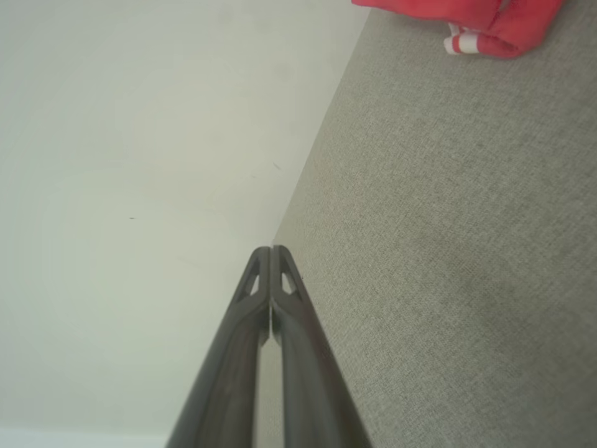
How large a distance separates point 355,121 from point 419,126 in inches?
4.83

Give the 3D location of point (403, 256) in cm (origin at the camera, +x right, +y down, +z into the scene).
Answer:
(7.0, 2.1, 20.6)

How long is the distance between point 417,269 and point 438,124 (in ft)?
0.324

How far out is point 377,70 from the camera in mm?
327

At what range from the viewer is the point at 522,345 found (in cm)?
12.9

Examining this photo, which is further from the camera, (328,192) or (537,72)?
(328,192)

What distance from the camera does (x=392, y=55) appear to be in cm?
30.6

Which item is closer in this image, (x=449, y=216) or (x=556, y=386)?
(x=556, y=386)

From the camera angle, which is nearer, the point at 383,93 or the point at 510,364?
the point at 510,364

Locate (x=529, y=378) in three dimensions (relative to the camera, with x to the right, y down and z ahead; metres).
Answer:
(0.096, 0.064, 0.123)

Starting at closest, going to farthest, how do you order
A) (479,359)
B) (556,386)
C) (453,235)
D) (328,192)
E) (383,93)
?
(556,386)
(479,359)
(453,235)
(383,93)
(328,192)

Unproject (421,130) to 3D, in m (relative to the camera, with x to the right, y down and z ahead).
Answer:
(0.088, -0.067, 0.229)

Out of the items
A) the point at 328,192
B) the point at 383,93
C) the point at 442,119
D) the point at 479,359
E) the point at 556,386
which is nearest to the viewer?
the point at 556,386

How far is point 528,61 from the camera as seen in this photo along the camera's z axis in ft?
0.537

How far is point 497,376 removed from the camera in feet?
0.441

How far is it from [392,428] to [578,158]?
0.550 ft

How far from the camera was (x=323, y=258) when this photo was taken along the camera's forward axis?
31.6 centimetres

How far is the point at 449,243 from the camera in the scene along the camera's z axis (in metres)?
0.176

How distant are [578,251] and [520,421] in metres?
0.073

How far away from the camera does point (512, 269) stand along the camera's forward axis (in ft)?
0.464

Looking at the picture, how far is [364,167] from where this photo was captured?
292 mm

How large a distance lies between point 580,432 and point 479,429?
0.134ft

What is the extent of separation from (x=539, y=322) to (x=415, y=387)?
7.6 cm
